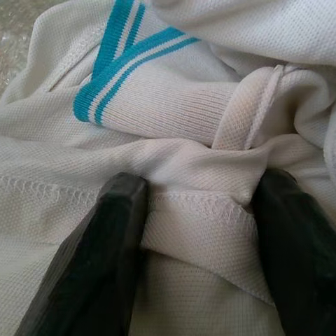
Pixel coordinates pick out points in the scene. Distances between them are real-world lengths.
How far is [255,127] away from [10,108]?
3.54 inches

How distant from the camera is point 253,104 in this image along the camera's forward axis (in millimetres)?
77

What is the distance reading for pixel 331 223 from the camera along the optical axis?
6.1 cm

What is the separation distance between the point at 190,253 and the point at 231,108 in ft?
0.13

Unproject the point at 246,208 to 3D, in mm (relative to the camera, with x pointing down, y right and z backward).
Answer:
(12, 24, -85)

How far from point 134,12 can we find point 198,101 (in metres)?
0.05

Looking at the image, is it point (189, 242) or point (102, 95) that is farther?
point (102, 95)

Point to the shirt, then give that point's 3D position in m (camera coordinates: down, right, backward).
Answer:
[199,217], at (0.014, 0.009, -0.079)

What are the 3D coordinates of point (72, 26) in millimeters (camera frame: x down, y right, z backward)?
(-60, -40, -120)

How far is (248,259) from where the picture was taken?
0.254ft

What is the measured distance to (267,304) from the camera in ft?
0.25

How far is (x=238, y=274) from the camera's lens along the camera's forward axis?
0.07m

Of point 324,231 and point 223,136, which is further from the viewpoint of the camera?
point 223,136

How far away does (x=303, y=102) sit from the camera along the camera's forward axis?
8.0cm

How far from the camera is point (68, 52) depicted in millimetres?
121

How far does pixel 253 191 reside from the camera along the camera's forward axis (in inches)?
3.34
